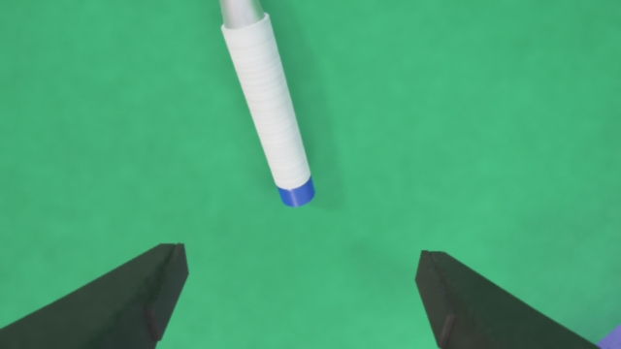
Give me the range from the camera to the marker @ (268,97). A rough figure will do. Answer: 13 centimeters
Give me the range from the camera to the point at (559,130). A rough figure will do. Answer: 24 centimeters
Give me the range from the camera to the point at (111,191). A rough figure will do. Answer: 15 centimeters
